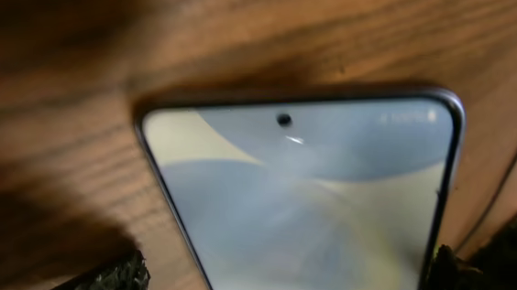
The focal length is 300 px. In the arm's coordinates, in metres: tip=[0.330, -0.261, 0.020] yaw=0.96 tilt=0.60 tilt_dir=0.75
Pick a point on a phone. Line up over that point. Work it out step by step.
Phone: pixel (303, 177)
Going straight down, the gripper lands at: (290, 266)
Gap right in the picture ≈ 0.002 m
Gap up in the picture ≈ 0.036 m
Picture right, in the arm's axes = (cos(yaw), sin(yaw)) = (cos(0.96), sin(0.96)) = (0.574, 0.819)
Picture up, in the arm's axes = (-sin(yaw), cos(yaw)) = (-0.819, 0.574)
Move = gap right × picture right + gap up × picture up = 0.002 × (0.574, 0.819) + 0.036 × (-0.819, 0.574) = (-0.028, 0.022) m
Target = tip + move = (0.330, -0.261) + (-0.028, 0.022) = (0.302, -0.239) m
Distance to move = √((-0.028)² + 0.022²) = 0.036 m
Lined up before the move (within 0.02 m)? 0.036 ≥ 0.02, so no
